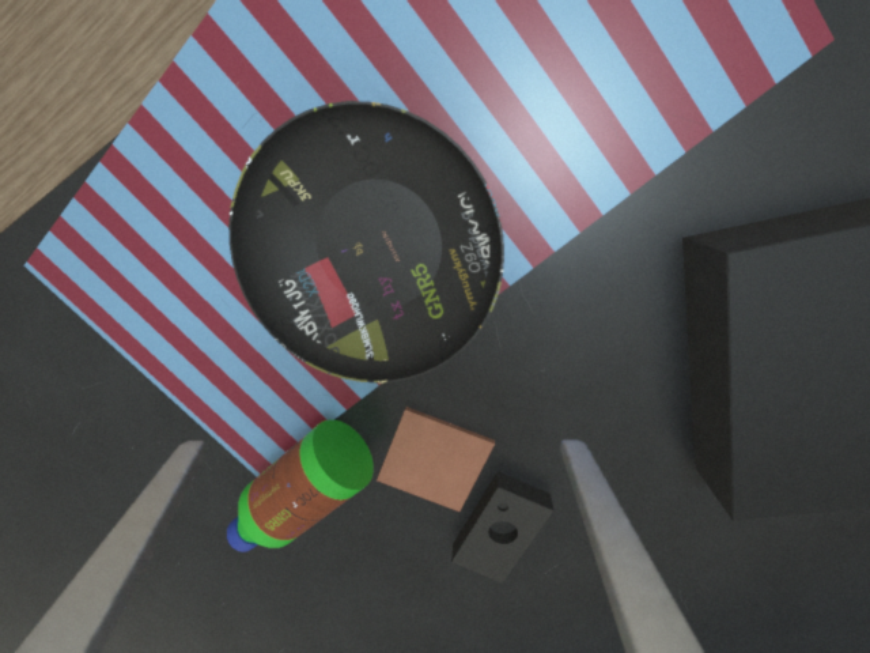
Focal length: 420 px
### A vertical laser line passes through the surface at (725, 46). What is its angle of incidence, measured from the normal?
0 degrees.

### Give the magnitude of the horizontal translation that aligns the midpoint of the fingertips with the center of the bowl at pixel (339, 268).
0.05 metres.

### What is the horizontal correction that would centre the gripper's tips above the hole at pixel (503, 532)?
0.23 metres.

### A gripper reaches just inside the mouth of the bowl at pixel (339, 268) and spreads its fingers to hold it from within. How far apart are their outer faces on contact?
0.17 metres.

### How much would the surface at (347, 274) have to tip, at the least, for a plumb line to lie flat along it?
90 degrees.

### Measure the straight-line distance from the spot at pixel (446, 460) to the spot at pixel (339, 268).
0.18 metres.

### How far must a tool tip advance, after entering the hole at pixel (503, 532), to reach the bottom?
0.01 metres.

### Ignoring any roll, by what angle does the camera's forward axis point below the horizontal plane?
69 degrees.

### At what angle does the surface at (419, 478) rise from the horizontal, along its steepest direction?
0 degrees.

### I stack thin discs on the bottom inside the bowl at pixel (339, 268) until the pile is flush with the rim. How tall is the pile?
0.04 metres.

